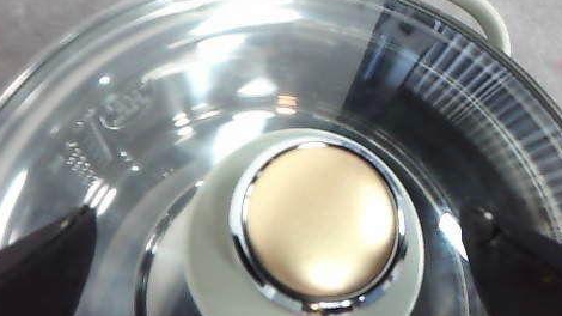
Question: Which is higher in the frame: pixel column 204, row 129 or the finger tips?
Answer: pixel column 204, row 129

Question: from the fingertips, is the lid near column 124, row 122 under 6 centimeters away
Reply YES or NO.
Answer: NO

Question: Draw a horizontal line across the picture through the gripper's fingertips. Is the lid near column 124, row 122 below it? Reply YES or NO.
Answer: NO

